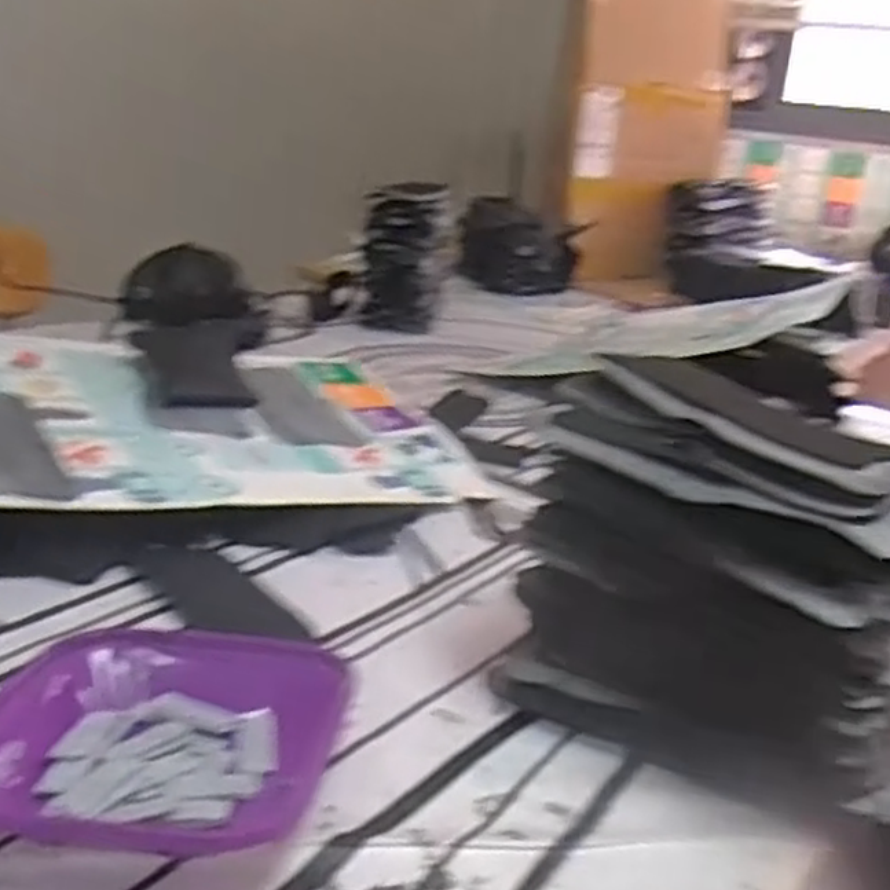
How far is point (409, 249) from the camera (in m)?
1.50
